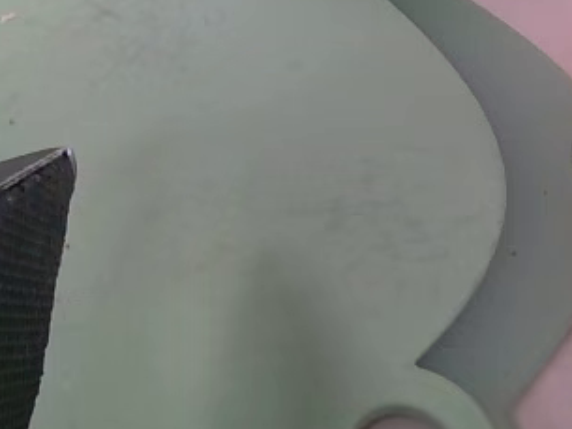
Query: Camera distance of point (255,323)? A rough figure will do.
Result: 15 cm, roughly.
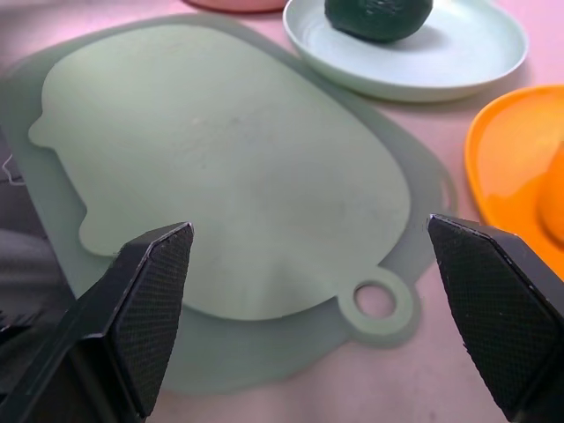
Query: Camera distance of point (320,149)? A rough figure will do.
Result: 22 cm, roughly.
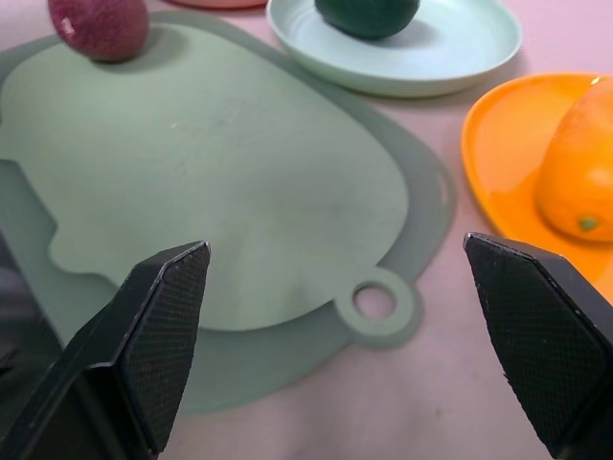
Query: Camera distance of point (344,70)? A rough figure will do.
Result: 24 cm, roughly.
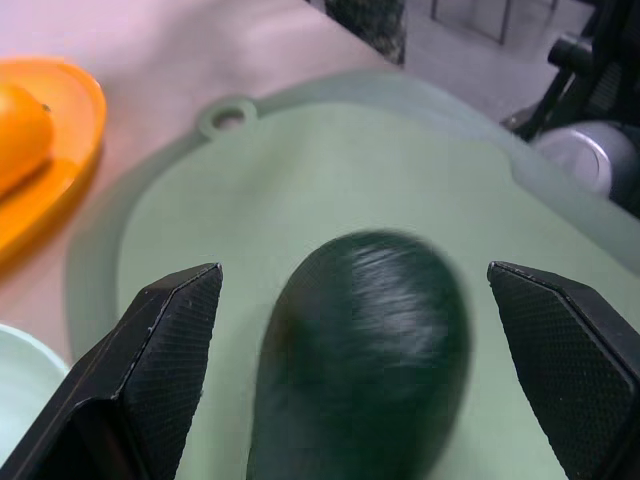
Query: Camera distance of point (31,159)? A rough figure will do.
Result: 20 cm, roughly.
